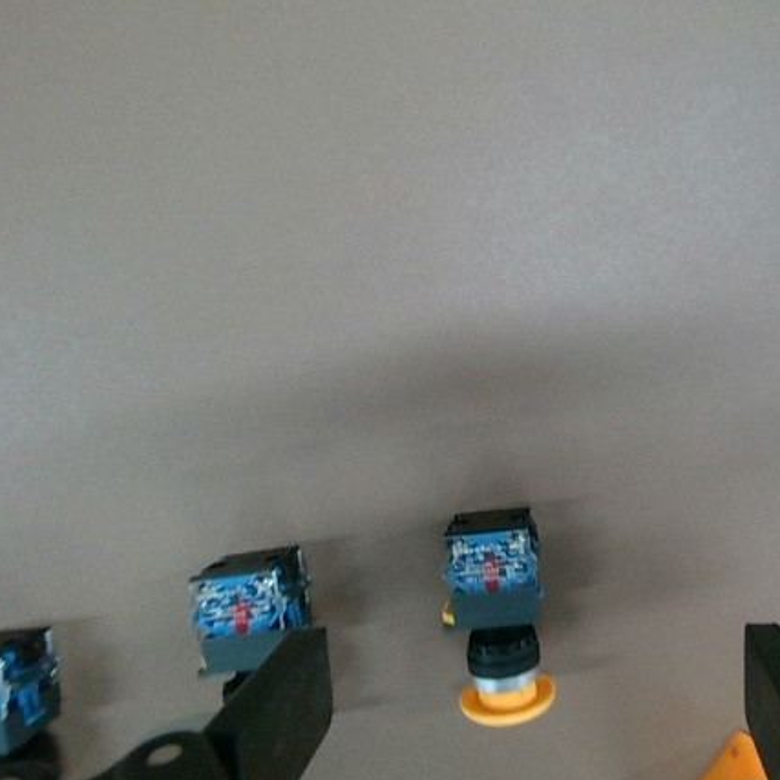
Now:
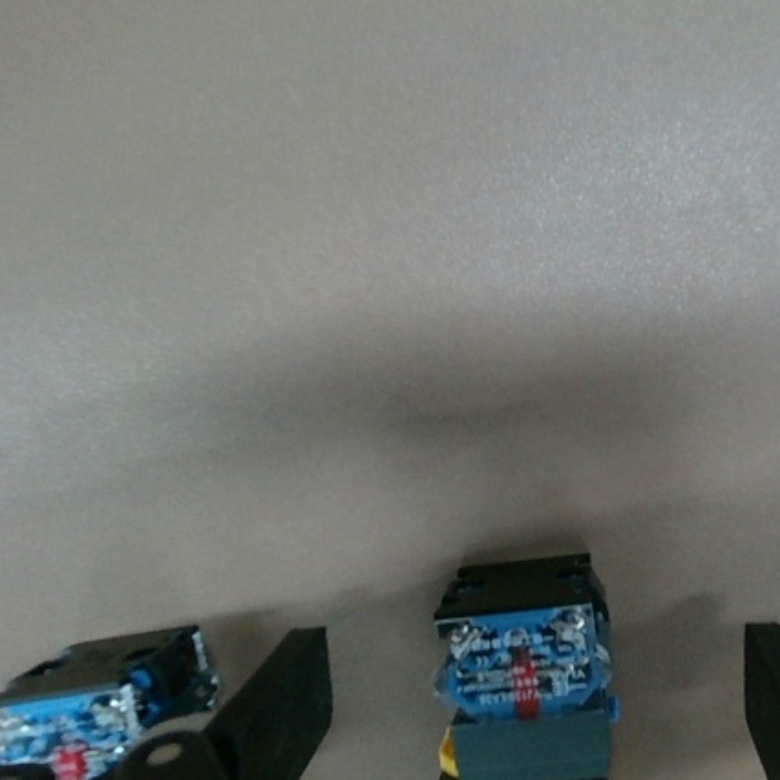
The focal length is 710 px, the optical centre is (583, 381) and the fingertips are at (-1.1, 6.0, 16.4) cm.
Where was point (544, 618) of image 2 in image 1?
[502, 537]
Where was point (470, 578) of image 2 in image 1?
[461, 518]
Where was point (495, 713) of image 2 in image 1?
[475, 588]
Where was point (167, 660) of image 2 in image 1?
[288, 561]
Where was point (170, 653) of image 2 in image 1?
[288, 558]
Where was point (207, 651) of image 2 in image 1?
[303, 561]
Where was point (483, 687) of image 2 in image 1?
[468, 573]
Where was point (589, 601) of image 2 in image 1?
[527, 529]
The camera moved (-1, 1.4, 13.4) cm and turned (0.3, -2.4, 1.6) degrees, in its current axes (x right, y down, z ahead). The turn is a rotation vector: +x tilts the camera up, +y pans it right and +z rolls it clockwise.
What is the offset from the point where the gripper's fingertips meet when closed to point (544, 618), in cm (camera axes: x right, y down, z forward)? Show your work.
In image 1: (502, 537)
Lens distortion: small
Without the rotation = (502, 537) rotated by (-0.3, 2.4, -1.6) degrees = (536, 542)
Disparity in y = 542 - 618 = -76 px
Pixels from centre = 542 - 381 = 161 px
Depth = (focal length × move down - pixels from centre × move ahead) / disparity = (710 × 1.4 - 161 × 13.4) / (-76) = (994 - 2157.4) / (-76) = -1163.4 / (-76) = 15.3 cm
Right of the camera = (x - centre x) × depth / focal length = (544 - 583) × 15.3 / 710 = -0.8 cm
Down from the camera = (y - centre y) × depth / focal length = (618 - 381) × 15.3 / 710 = 5.1 cm
Offset = (right, down, depth) - fingertips = (-0.8, 5.1, 15.3) - (-1.1, 6.0, 16.4) = (0.3, -0.9, -1.1) cm
Between the fingers? yes
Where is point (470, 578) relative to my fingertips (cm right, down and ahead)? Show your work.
In image 1: (461, 518)
Lens distortion: small
Without the rotation = (461, 518) rotated by (-0.3, 2.4, -1.6) degrees = (495, 524)
Disparity in y = 524 - 578 = -54 px
Pixels from centre = 524 - 381 = 143 px
Depth = (focal length × move down - pixels from centre × move ahead) / disparity = (710 × 1.4 - 143 × 13.4) / (-54) = (994 - 1916.2) / (-54) = -922.2 / (-54) = 17.1 cm
Right of the camera = (x - centre x) × depth / focal length = (470 - 583) × 17.1 / 710 = -2.7 cm
Down from the camera = (y - centre y) × depth / focal length = (578 - 381) × 17.1 / 710 = 4.7 cm
Offset = (right, down, depth) - fingertips = (-2.7, 4.7, 17.1) - (-1.1, 6.0, 16.4) = (-1.6, -1.3, 0.7) cm
Between the fingers? maybe
